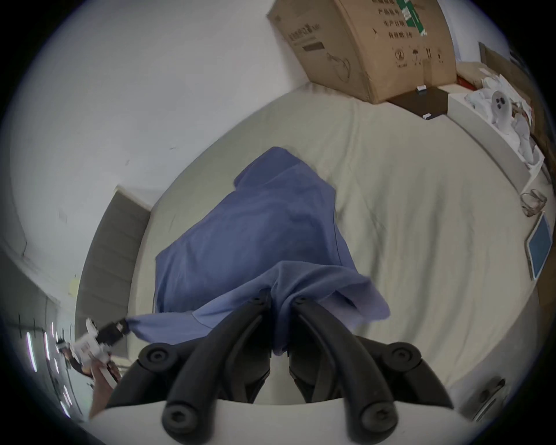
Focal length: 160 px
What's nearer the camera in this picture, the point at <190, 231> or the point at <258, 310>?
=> the point at <258, 310>
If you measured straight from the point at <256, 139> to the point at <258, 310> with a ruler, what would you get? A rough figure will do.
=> 61 cm
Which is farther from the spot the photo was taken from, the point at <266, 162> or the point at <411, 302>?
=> the point at <266, 162>
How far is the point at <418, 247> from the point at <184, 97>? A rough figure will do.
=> 112 cm
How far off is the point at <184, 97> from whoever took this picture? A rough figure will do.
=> 64 cm
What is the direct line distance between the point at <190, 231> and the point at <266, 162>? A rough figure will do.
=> 32 cm
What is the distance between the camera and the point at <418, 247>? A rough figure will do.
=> 17 cm
